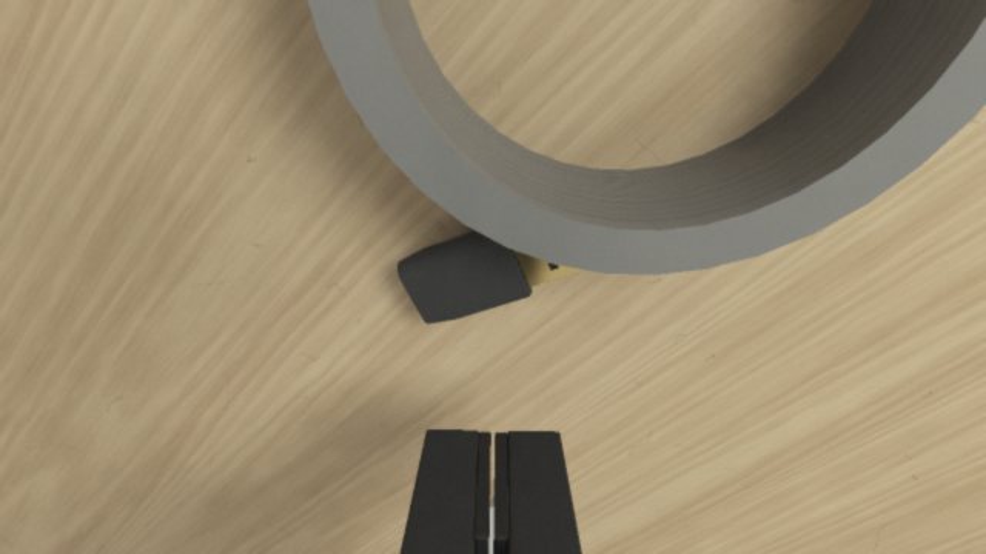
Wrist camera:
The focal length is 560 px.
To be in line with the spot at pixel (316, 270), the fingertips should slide 4 centimeters left.
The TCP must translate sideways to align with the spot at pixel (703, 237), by 3 centimeters right.
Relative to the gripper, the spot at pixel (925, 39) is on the right.
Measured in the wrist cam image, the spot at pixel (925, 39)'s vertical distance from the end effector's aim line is 7 centimeters up.
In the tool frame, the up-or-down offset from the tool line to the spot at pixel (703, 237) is 4 centimeters up.
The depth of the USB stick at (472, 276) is 11 centimeters.
